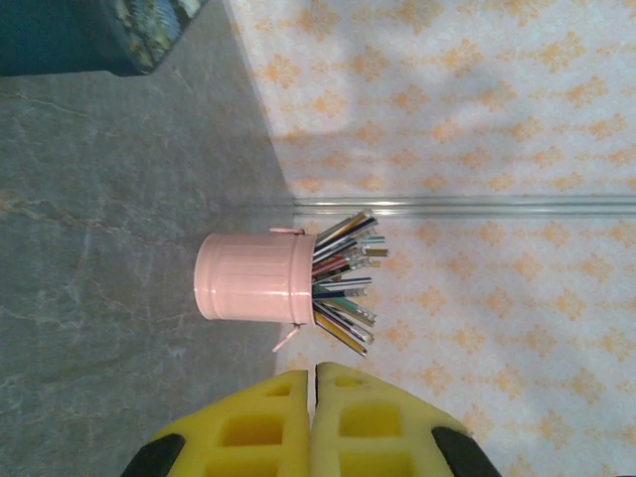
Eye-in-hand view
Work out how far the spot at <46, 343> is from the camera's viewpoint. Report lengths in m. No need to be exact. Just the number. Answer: 0.21
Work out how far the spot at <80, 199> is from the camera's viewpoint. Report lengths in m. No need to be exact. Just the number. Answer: 0.23
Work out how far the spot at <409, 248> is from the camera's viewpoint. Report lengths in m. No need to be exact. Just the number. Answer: 0.81
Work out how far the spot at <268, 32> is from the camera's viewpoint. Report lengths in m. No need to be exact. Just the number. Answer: 0.50
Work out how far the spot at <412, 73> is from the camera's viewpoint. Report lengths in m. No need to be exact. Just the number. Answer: 0.55
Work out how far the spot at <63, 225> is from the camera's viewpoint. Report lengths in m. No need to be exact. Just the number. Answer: 0.22
